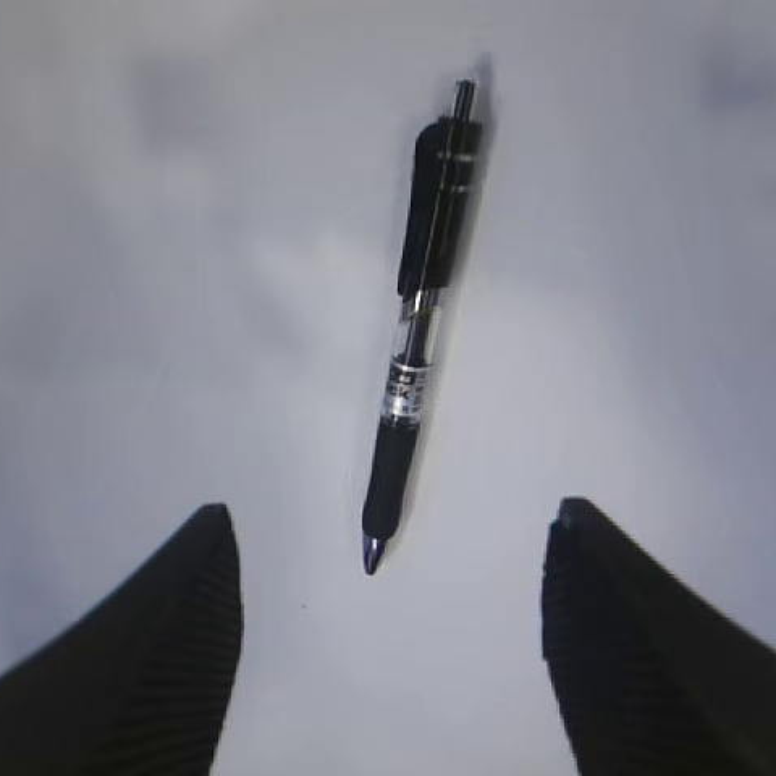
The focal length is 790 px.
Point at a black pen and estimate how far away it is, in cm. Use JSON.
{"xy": [448, 144], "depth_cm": 19.8}
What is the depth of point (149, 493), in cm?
28.6
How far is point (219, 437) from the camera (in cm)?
26.6
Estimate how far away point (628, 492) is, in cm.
21.7
